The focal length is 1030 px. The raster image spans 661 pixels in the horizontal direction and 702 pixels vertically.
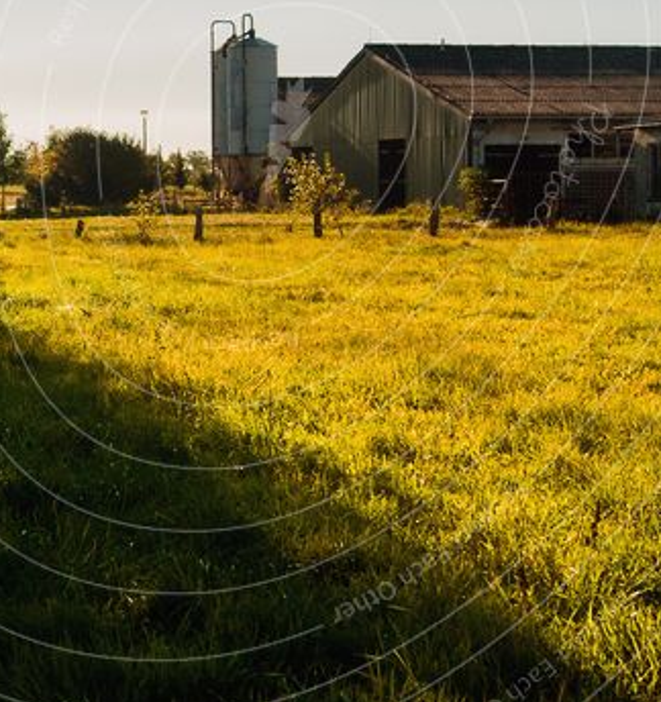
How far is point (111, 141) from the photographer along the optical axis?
58886 millimetres

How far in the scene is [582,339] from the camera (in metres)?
11.6

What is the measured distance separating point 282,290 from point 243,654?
11.8m

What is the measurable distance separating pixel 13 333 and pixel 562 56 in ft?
126

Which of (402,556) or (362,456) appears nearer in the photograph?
(402,556)

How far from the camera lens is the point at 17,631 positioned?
4707mm

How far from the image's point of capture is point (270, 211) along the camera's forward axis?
44.6 meters

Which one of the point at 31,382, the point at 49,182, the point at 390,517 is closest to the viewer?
the point at 390,517

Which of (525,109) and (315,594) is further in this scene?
(525,109)

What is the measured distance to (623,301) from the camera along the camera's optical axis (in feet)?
48.2

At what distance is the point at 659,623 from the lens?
4775 millimetres

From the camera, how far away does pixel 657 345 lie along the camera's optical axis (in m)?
11.2

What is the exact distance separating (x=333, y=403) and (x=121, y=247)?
18.0 m

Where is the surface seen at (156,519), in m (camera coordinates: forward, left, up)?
(6.13, 1.02, -0.95)

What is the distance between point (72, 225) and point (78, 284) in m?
22.6

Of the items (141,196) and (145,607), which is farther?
(141,196)

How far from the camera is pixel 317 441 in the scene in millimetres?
7689

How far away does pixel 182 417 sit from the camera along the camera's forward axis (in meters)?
8.38

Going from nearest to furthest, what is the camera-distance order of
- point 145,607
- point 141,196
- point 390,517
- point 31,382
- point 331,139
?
point 145,607, point 390,517, point 31,382, point 141,196, point 331,139

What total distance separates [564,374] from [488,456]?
2.77m

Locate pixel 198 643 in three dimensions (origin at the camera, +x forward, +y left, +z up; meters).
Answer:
(4.66, 0.57, -1.23)

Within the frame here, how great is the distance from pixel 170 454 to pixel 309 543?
1969 mm

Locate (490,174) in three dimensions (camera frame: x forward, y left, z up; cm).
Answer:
(3637, -569, 633)
